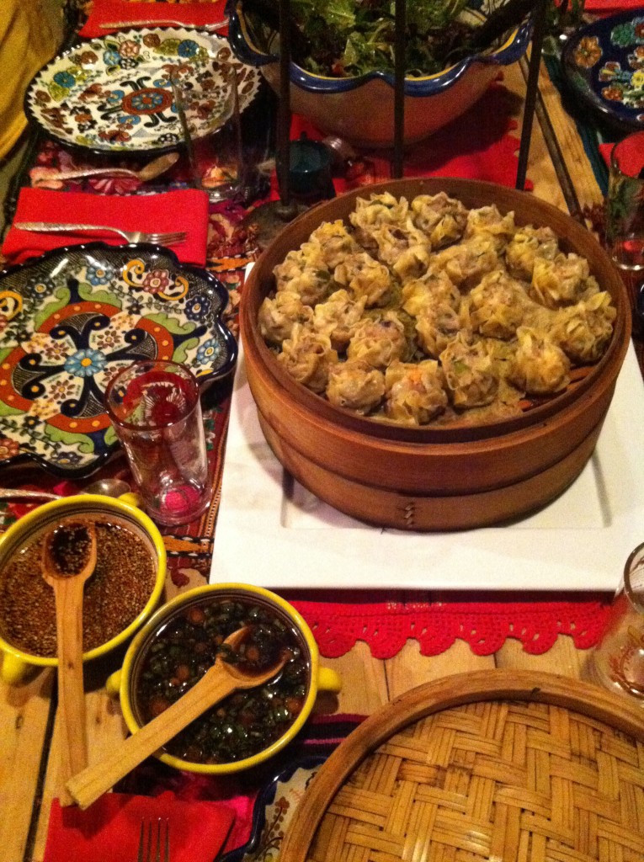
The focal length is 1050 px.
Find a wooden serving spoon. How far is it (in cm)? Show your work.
Position in the image: (67, 596)
Edge pixels: (70, 524), (70, 802)
Apparent size = 802 - 524 = 278 px
Actual size ≈ 18.8 cm
Depth = focal length × actual size / apparent size = 1050 × 18.8 / 278 = 71.0 cm
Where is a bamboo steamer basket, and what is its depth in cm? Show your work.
Position in the image: (433, 454)
Edge pixels: (260, 419), (612, 388)
Apparent size = √((612 - 260)² + (419 - 388)²) = 353 px
Actual size ≈ 24.7 cm
Depth = focal length × actual size / apparent size = 1050 × 24.7 / 353 = 73.5 cm
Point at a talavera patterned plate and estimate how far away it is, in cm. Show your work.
Position in the image: (133, 88)
Edge pixels: (26, 111), (252, 66)
Apparent size = √((252 - 26)² + (111 - 66)²) = 230 px
Actual size ≈ 25.4 cm
Depth = focal length × actual size / apparent size = 1050 × 25.4 / 230 = 116.0 cm
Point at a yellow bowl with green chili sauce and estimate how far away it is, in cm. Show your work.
Position in the image: (190, 658)
Edge pixels: (113, 674), (338, 679)
Apparent size = √((338 - 113)² + (679 - 674)²) = 225 px
Actual size ≈ 14.7 cm
Depth = focal length × actual size / apparent size = 1050 × 14.7 / 225 = 68.6 cm
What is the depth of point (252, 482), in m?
0.811
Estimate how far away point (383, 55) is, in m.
1.045
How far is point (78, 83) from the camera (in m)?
1.169
